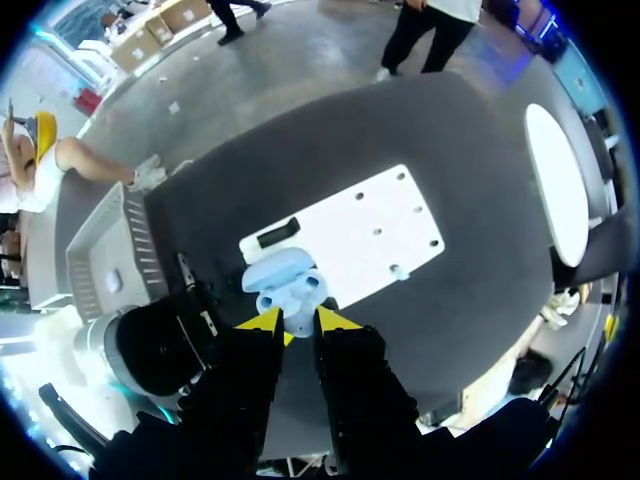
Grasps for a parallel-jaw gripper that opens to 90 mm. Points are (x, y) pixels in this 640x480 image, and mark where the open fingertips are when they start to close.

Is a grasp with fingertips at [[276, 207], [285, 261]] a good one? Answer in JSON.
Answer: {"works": false, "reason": "blocked"}

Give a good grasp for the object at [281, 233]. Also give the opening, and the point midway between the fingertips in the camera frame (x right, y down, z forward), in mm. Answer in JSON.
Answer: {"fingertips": [[257, 251], [306, 218]], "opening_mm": 87, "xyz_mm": [-39, 2, 310]}

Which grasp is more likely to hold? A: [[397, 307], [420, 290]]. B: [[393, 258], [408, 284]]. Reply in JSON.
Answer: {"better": "B", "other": "misses"}

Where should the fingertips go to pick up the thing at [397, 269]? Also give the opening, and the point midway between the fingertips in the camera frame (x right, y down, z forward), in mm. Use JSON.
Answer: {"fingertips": [[389, 282], [412, 265]], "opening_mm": 45, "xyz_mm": [139, 61, 290]}

